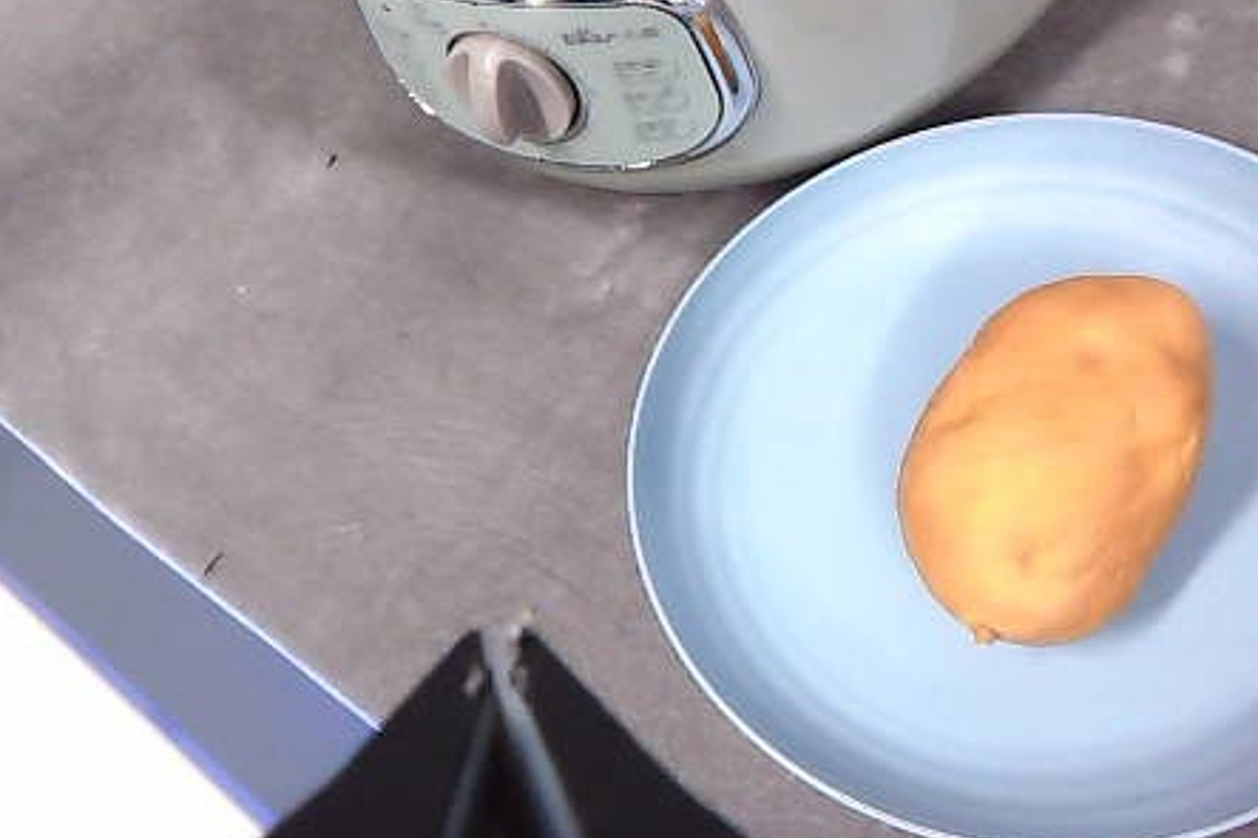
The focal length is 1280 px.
Input: Depth estimate for the plate seen at column 1162, row 731, please. (Unit: cm)
Output: 30.8 cm
Input: Give the true size of the potato seen at column 1054, row 450 along its longest axis. (Unit: cm)
Output: 9.1 cm
Input: Along the viewing direction, how far away is the potato seen at column 1054, row 450, in cm?
Output: 28.7 cm
